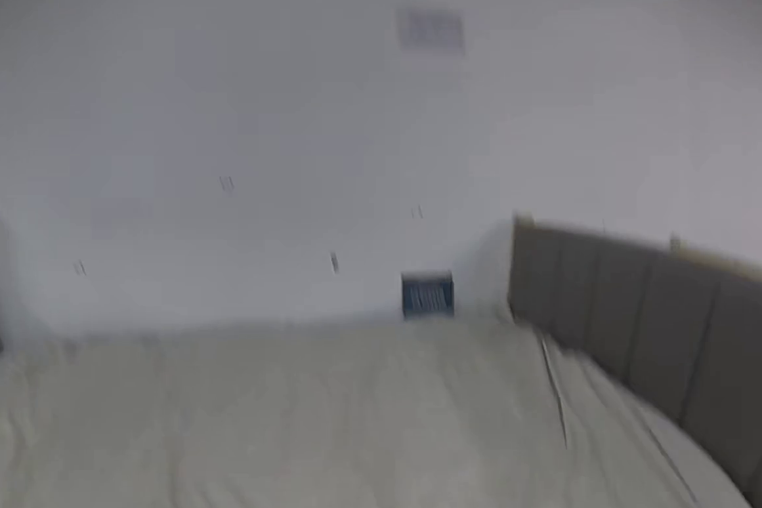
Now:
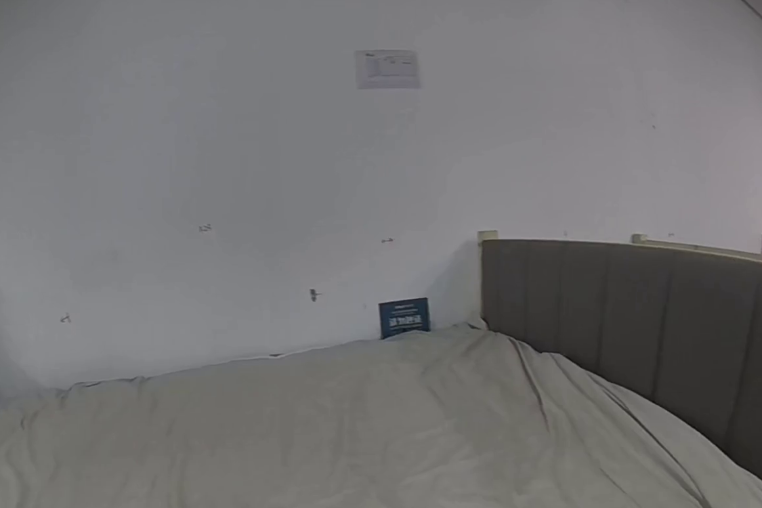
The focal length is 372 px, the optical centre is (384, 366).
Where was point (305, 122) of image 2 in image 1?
[340, 83]
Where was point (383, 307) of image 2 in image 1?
[406, 281]
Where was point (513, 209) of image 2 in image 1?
[553, 195]
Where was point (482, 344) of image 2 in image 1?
[506, 336]
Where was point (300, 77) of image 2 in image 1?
[339, 36]
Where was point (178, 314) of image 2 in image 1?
[194, 273]
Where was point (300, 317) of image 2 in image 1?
[319, 285]
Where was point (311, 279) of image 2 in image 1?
[334, 247]
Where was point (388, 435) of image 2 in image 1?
[396, 429]
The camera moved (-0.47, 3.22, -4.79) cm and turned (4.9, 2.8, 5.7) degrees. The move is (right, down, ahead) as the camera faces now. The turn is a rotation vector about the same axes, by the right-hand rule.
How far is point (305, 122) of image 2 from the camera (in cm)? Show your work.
Same point in image 1: (340, 83)
Lens distortion: too large to triangulate
Estimated depth: about 105.3 cm
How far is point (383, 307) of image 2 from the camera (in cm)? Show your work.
Same point in image 1: (406, 281)
Lens distortion: small
With the camera's turn undone = (406, 281) rotated by (-4.9, -2.8, -5.7) degrees = (381, 313)
Disparity in y = 313 - 307 = 6 px, too small to triangulate
Estimated depth: about 129.8 cm
